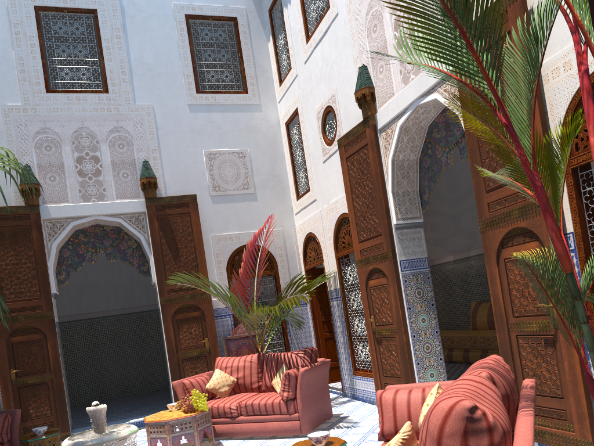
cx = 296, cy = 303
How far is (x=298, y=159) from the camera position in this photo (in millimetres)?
6053

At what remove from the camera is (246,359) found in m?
4.83

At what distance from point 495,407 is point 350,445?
225 centimetres

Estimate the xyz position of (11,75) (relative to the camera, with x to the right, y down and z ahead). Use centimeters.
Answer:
(-305, -243, 542)

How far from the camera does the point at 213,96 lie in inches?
241

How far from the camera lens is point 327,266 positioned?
5.60 metres

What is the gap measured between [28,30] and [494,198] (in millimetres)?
5324

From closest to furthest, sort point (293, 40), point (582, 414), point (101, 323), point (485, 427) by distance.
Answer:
point (485, 427), point (582, 414), point (293, 40), point (101, 323)

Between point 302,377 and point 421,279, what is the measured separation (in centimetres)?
128

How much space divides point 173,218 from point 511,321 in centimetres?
400

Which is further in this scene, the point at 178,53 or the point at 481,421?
the point at 178,53

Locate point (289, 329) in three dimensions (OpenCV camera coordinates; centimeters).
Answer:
(-9, 32, 624)

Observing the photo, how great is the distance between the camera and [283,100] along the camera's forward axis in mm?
6178

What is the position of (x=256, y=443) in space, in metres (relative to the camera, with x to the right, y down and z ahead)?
(-0.34, 1.15, 4.17)

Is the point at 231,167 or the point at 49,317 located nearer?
the point at 49,317

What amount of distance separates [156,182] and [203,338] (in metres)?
1.85

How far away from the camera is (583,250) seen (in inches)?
101

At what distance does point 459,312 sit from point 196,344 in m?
3.75

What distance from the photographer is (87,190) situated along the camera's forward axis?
559 cm

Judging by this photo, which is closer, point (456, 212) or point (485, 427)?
point (485, 427)

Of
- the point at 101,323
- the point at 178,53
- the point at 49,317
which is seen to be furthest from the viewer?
the point at 101,323

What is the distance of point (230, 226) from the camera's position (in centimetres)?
609

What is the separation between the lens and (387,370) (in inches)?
176
